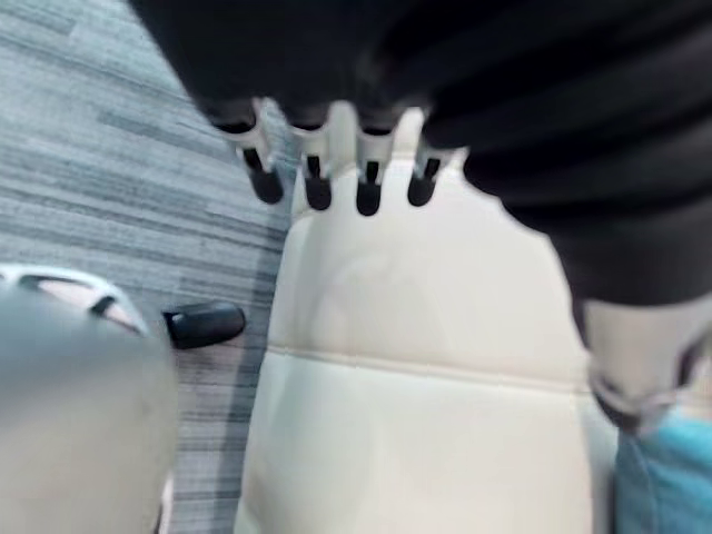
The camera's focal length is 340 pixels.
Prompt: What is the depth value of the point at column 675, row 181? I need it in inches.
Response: Around 2.8 inches.

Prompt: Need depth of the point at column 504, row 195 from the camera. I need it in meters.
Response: Looks like 0.092 meters.

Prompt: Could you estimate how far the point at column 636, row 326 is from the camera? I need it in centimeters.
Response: Roughly 10.7 centimeters from the viewpoint.

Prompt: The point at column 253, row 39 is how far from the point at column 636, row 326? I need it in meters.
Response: They're about 0.134 meters apart.

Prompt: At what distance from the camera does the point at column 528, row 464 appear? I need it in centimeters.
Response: I'd estimate 22.9 centimeters.

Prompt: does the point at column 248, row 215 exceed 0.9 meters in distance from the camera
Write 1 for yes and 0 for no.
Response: 0

